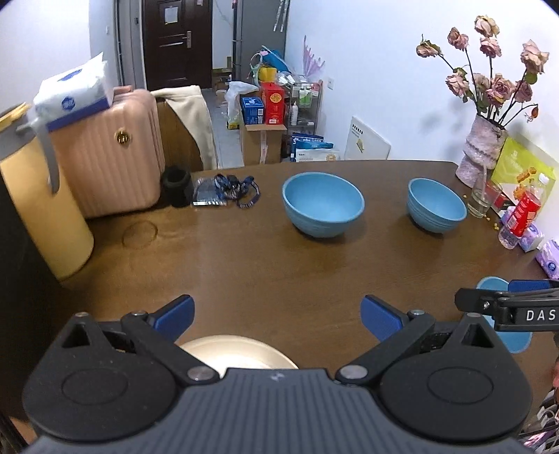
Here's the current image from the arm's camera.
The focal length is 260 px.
(1) Is the ribbed sky-blue bowl at (437, 204) farther from the camera than point (391, 158), or is it the other way around?
Solution: Point (391, 158)
(2) Of the round dark-brown wooden table at (262, 265) and the wide sky-blue bowl at (323, 204), which sits deeper in the scene?
Solution: The wide sky-blue bowl
(3) Give the depth of point (292, 81) relative to the camera.
Solution: 1.819 m
(4) Can you tell if the cream round plates at (238, 353) is more than 0.1 m away from the camera? (yes/no)
Solution: Yes
(5) Where along the depth axis is point (371, 78), counting from the camera?
Solution: 1.250 m
(6) What's the camera depth reading for point (443, 272)?
Solution: 0.437 m
